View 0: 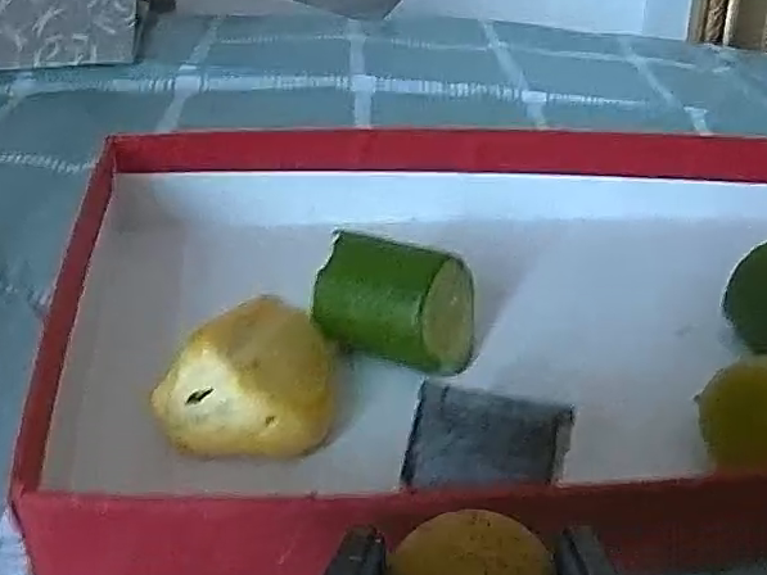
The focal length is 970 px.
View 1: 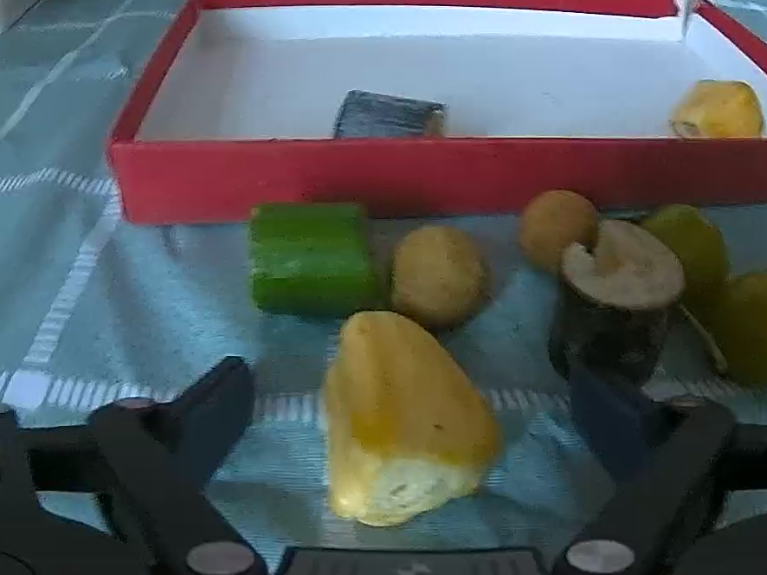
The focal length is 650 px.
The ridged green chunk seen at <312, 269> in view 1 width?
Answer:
The real width of the ridged green chunk seen at <312, 269> in view 1 is roughly 3.4 centimetres.
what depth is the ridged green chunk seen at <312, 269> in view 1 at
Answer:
The camera sees the ridged green chunk seen at <312, 269> in view 1 at a depth of 16.9 centimetres.
